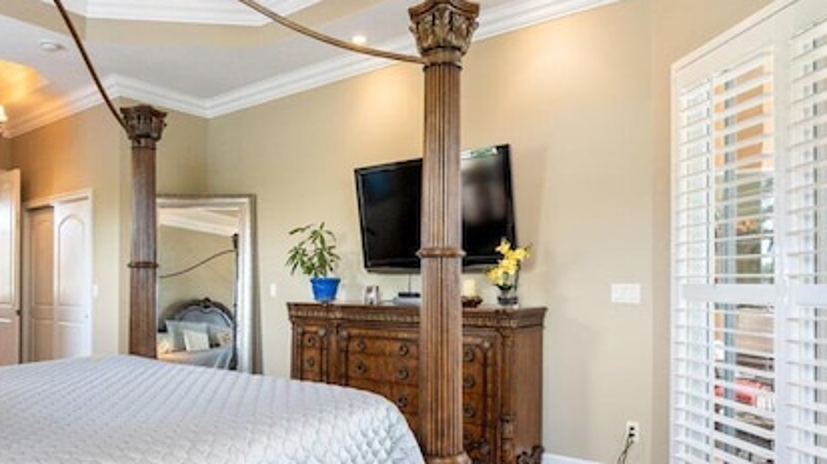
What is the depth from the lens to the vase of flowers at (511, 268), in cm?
342.0
